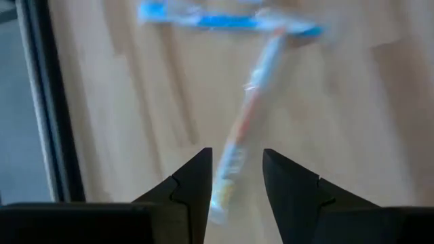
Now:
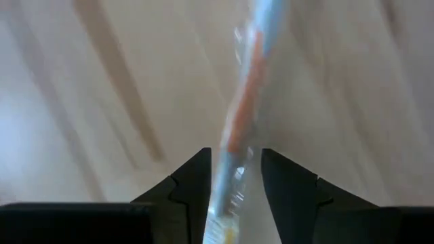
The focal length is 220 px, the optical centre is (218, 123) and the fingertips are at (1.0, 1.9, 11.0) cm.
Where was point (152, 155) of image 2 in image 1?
[191, 140]
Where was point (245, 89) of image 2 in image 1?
[246, 110]
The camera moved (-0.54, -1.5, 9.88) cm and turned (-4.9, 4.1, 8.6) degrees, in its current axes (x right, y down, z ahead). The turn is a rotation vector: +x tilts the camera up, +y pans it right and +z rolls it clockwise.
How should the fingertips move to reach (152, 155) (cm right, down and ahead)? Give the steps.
In image 1: (191, 140)
Lens distortion: small
Corrected for the turn = (191, 140) rotated by (4.9, -4.1, -8.6) degrees = (177, 126)
Shift in y = 126 - 155 = -29 px
Pixels from centre = 126 - 123 = 3 px
Depth = (focal length * move down - pixels from centre * move ahead) / shift = (220 * (-1.5) - 3 * 9.88) / (-29) = (-330 - 29.64) / (-29) = -359.64 / (-29) = 12.4 cm
Right of the camera = (x - centre x) * depth / focal length = (152 - 218) * 12.4 / 220 = -3.7 cm
Down from the camera = (y - centre y) * depth / focal length = (155 - 123) * 12.4 / 220 = 1.8 cm
From the fingertips = (right, down, depth) - fingertips = (-3.7, 1.8, 12.4) - (1.0, 1.9, 11.0) = (-4.7, -0.1, 1.4) cm
If I closed now, would that point be between the fingertips? maybe
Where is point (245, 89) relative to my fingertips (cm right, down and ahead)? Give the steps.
In image 1: (246, 110)
Lens distortion: small
Corrected for the turn = (246, 110) rotated by (4.9, -4.1, -8.6) degrees = (227, 88)
Shift in x = 227 - 245 = -18 px
Pixels from centre = 227 - 218 = 9 px
Depth = (focal length * move right - pixels from centre * move ahead) / shift = (220 * (-0.54) - 9 * 9.88) / (-18) = (-118.8 - 88.92) / (-18) = -207.72 / (-18) = 11.5 cm
Right of the camera = (x - centre x) * depth / focal length = (245 - 218) * 11.5 / 220 = 1.4 cm
Down from the camera = (y - centre y) * depth / focal length = (89 - 123) * 11.5 / 220 = -1.8 cm
From the fingertips = (right, down, depth) - fingertips = (1.4, -1.8, 11.5) - (1.0, 1.9, 11.0) = (0.4, -3.7, 0.5) cm
If I closed now, would that point be between the fingertips? no
